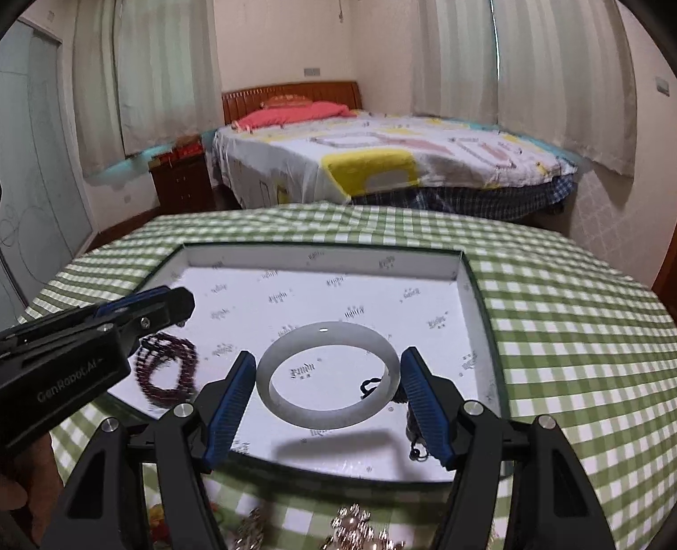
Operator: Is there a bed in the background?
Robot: Yes, there is.
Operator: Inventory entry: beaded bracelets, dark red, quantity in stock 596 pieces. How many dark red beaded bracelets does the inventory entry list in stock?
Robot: The entry lists 596 pieces in stock.
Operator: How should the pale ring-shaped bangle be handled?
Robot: Grip it gently and avoid dropping it, since it could chip or crack.
Operator: Estimate how far from the lens the bed seen at <380, 160> is. Report lengths in centimeters. Round it. Tell me briefly.
Robot: Looks like 52 centimeters.
Operator: The bed seen at <380, 160> is how far from the spot at <201, 77>? Report lengths in centimeters. Round it. Tell me briefly.
Robot: Estimated: 214 centimeters.
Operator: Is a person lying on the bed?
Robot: No, nobody is lying on the bed.
